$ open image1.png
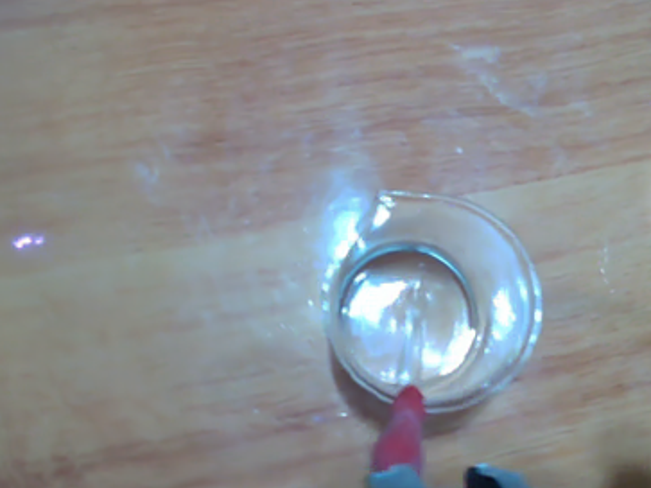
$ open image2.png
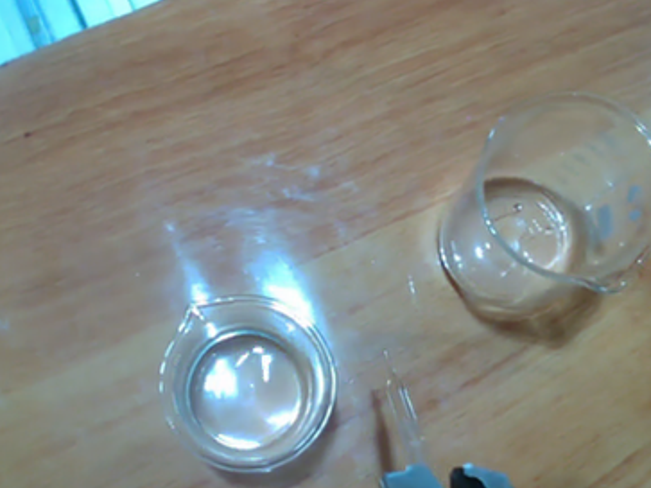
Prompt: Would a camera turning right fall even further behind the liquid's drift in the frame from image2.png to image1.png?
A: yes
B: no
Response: B: no

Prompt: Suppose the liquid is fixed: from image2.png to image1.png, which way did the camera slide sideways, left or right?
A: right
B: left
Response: B: left

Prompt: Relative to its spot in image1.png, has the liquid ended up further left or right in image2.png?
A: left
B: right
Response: A: left

